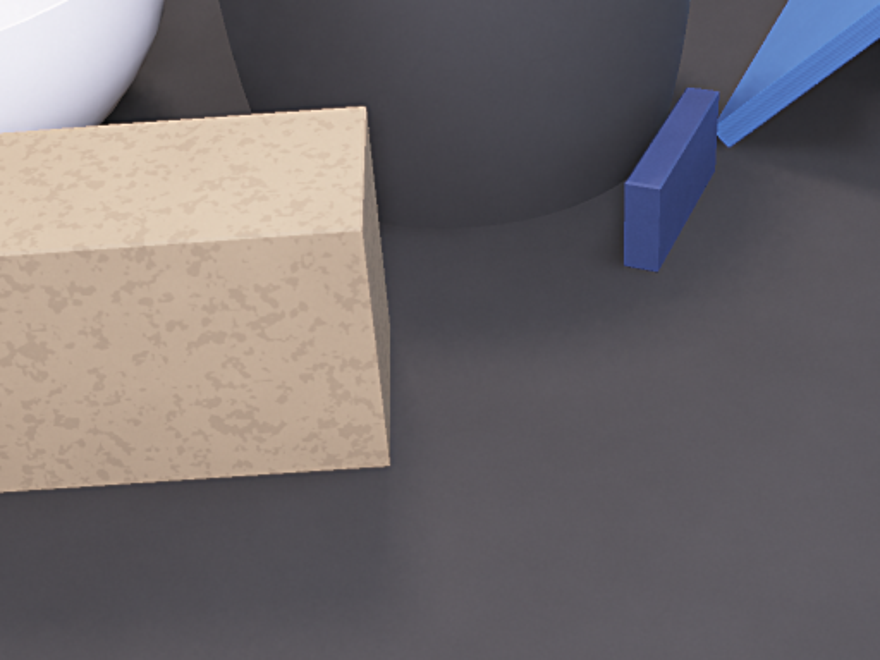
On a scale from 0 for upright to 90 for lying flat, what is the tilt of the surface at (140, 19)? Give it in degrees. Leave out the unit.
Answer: 11
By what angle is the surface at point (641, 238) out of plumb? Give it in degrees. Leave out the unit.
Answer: 0
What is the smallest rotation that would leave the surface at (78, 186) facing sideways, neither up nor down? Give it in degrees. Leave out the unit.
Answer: 90
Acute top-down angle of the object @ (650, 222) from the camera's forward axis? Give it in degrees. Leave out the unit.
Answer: 27
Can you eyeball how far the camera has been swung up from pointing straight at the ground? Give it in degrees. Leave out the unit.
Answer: 53
